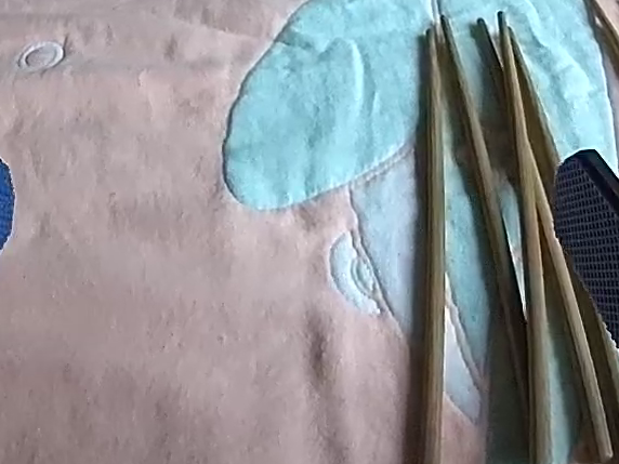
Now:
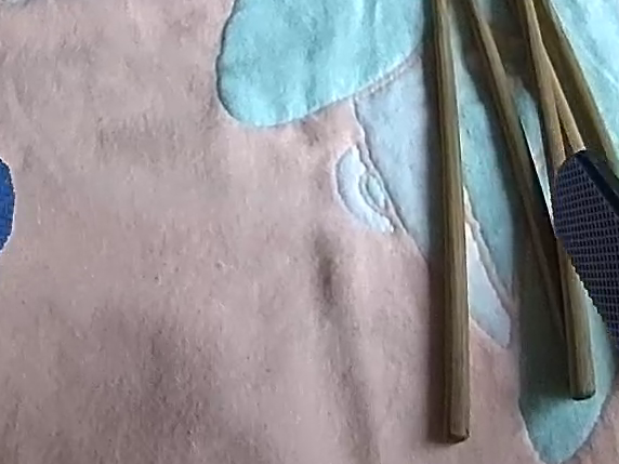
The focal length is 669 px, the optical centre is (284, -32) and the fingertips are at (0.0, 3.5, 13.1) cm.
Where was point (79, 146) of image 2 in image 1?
[92, 219]
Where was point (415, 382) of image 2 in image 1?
[391, 448]
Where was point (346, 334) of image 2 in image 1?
[333, 404]
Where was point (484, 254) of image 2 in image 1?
[460, 337]
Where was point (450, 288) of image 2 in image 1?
[428, 366]
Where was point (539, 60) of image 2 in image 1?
[523, 155]
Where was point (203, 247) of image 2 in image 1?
[207, 321]
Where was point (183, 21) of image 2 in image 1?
[192, 101]
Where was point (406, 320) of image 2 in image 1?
[387, 393]
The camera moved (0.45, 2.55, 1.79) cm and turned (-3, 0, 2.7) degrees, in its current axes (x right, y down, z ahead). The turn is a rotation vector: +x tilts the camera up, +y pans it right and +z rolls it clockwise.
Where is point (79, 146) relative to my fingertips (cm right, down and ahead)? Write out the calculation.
Same point in image 1: (92, 219)
Lens distortion: too large to triangulate
Depth by eye ≈ 24.4 cm
Right of the camera ≈ -7.9 cm
Down from the camera ≈ 6.9 cm
From the fingertips = (right, down, depth) - fingertips = (-7.9, 6.9, 24.4) - (0.0, 3.5, 13.1) = (-7.9, 3.4, 11.3) cm
Between the fingers? no
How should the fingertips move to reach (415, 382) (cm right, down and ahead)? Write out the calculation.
Same point in image 1: (391, 448)
Lens distortion: too large to triangulate
Depth by eye ≈ 16.3 cm
Right of the camera ≈ 3.8 cm
Down from the camera ≈ 11.9 cm
From the fingertips = (right, down, depth) - fingertips = (3.8, 11.9, 16.3) - (0.0, 3.5, 13.1) = (3.8, 8.4, 3.2) cm
Between the fingers? no
